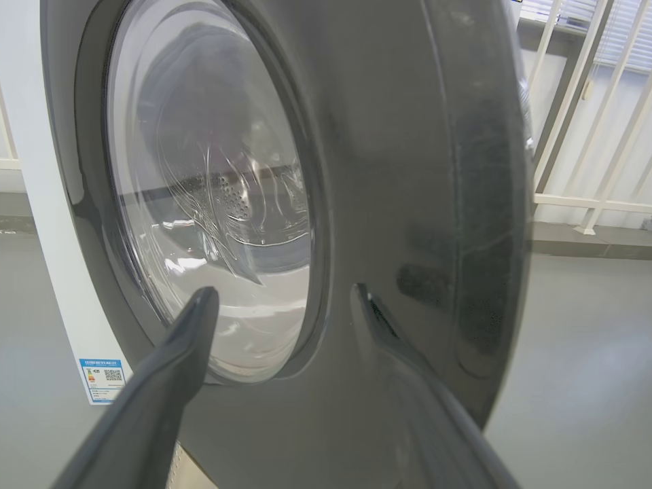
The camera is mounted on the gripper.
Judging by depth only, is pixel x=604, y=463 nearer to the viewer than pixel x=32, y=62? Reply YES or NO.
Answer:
NO
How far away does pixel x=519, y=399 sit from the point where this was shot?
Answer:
around 73.4 centimetres
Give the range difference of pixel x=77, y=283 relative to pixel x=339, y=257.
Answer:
around 29.7 centimetres
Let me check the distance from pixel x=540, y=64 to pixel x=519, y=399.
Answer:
around 110.8 centimetres
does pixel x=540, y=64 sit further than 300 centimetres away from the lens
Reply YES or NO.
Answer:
NO
